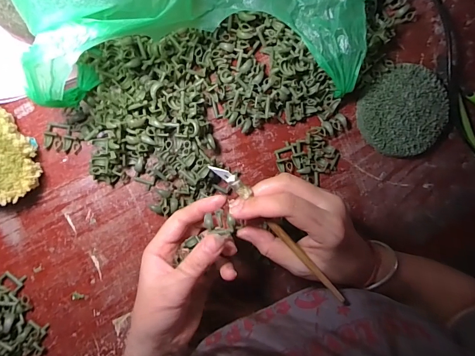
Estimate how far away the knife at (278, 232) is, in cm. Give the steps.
Edge pixels: (208, 166), (345, 304)
Actual size across the view ≈ 16.3 cm
Size in pixels = √((345 − 208)² + (304 − 166)²) = 194 px
Focal length ≈ 340 px
Distance from the camera = focal length × actual size ÷ size in pixels = 340 × 16.3 ÷ 194 = 28.6 cm
